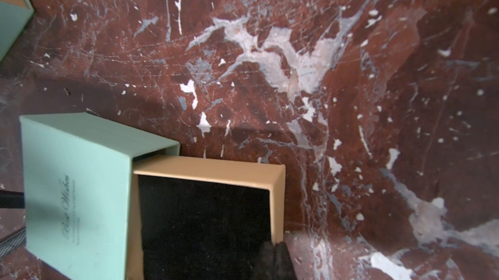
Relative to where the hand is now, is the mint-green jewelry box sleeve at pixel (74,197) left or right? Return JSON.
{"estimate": "left"}
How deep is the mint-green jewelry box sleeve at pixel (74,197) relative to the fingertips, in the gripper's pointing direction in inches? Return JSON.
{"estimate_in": 1}
